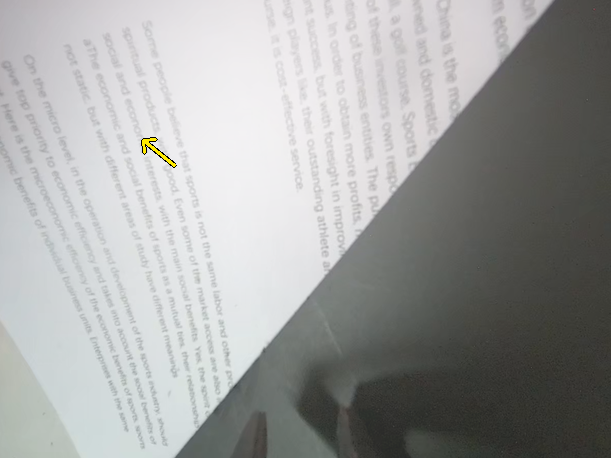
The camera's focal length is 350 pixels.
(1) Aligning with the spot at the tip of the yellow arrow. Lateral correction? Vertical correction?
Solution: Translate 1.8 in to the left and 2.5 in up.
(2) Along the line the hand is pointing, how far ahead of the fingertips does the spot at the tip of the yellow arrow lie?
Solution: 1.9 in.
